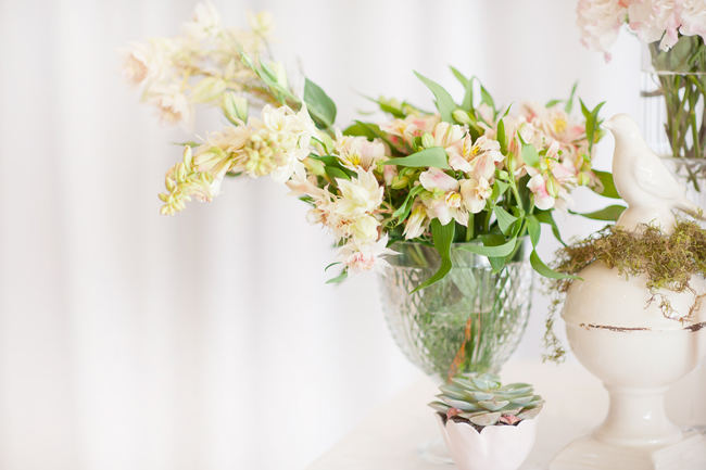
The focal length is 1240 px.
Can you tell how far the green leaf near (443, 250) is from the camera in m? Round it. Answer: 1.3
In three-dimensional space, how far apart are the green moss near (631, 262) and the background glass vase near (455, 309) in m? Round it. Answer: 0.2
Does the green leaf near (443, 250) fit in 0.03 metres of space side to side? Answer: Yes
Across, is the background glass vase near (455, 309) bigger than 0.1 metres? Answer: Yes
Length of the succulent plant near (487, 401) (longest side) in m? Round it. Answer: 0.1
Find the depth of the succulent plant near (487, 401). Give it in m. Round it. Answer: 1.2
